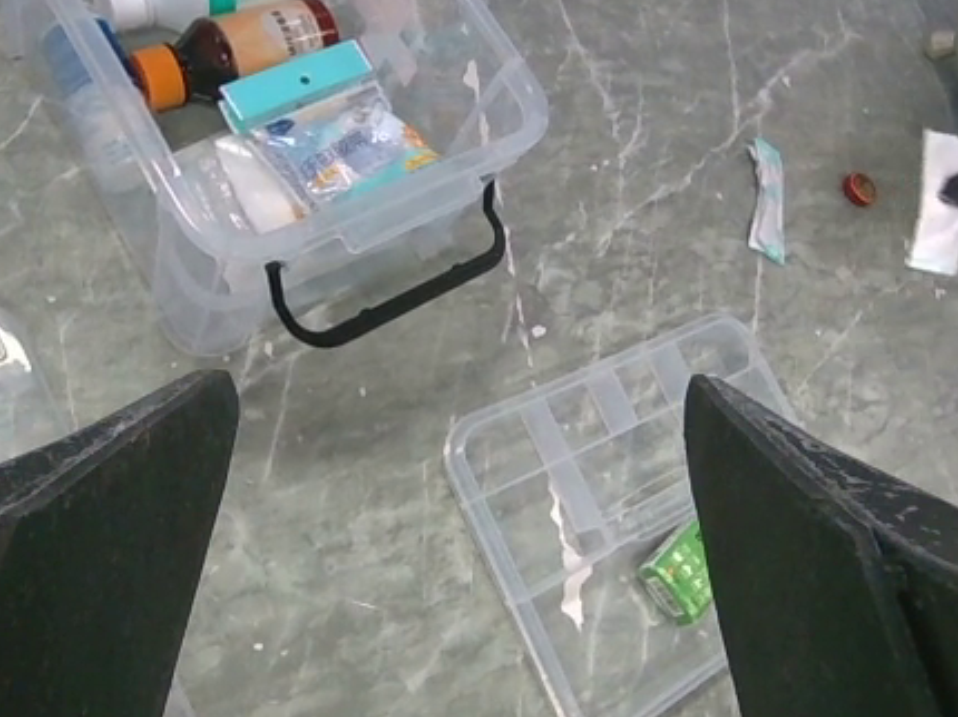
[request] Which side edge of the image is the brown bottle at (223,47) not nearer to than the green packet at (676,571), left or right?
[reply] right
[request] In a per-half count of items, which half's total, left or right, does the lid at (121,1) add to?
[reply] left
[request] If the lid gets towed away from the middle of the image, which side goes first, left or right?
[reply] left
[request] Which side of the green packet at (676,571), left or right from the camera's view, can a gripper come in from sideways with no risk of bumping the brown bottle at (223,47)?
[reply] right
